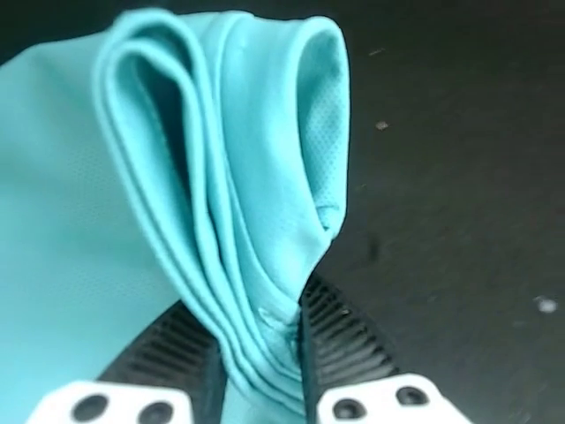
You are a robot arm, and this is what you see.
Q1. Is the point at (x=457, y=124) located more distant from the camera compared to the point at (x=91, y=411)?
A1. Yep.

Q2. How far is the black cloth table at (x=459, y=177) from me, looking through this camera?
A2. 19.3 cm.

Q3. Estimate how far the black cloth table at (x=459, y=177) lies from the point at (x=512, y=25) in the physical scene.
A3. 9.7 cm.

